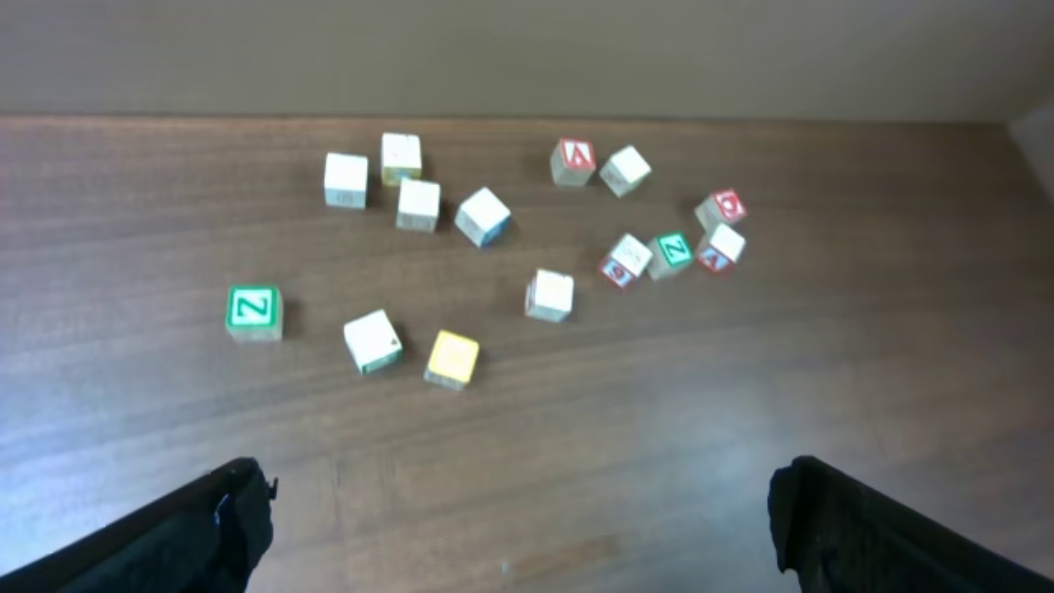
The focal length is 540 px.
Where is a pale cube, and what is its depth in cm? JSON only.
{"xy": [485, 216], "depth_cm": 42.2}
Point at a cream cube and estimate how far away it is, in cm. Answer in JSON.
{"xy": [628, 170], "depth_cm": 48.3}
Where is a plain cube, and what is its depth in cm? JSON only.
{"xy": [346, 165], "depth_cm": 40.5}
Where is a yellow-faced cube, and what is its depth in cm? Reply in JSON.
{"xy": [455, 351], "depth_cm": 37.6}
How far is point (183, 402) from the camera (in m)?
0.343
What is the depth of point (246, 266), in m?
0.386
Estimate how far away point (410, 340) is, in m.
0.401
